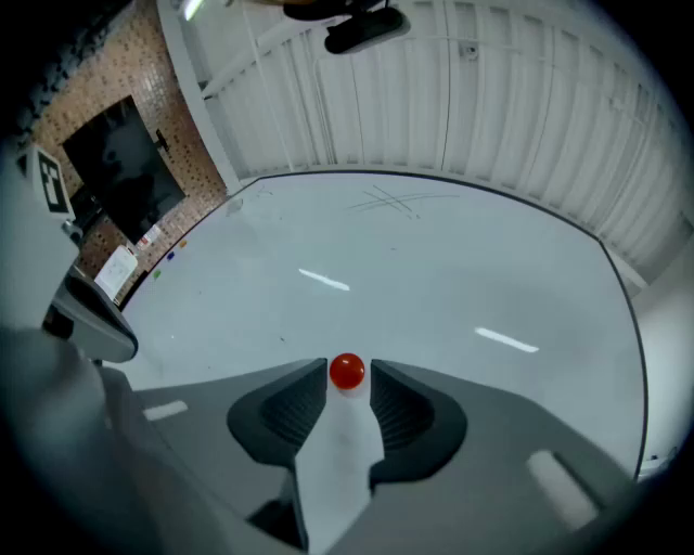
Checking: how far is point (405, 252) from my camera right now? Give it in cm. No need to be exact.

about 20 centimetres

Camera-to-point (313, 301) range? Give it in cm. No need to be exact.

about 18 centimetres

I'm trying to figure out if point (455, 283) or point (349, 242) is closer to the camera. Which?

point (455, 283)

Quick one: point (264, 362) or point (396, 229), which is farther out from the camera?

point (396, 229)

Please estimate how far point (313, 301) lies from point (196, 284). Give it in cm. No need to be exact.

about 23 centimetres

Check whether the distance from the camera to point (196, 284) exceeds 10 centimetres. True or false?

true

